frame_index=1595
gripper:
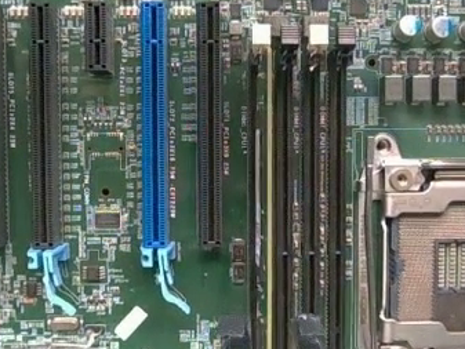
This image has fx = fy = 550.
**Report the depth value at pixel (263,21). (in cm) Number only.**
20.3

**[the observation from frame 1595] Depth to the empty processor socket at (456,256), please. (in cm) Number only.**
21.4

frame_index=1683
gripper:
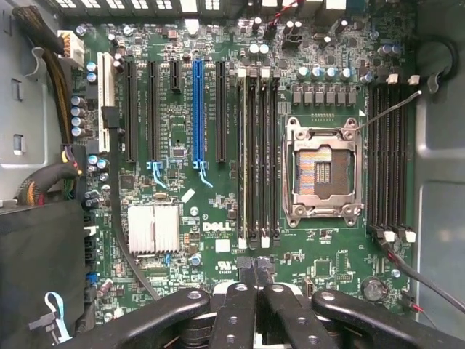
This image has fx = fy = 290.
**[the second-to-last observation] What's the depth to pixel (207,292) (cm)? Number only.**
21.2

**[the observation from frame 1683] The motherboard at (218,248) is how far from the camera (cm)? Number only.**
26.9

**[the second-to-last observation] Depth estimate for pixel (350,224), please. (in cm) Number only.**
21.3

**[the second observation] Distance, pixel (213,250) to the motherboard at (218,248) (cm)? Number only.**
0.4

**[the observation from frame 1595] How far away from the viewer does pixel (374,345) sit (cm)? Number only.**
21.2

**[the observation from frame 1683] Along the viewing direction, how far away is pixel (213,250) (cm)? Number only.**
27.0

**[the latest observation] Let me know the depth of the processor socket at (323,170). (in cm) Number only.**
27.0

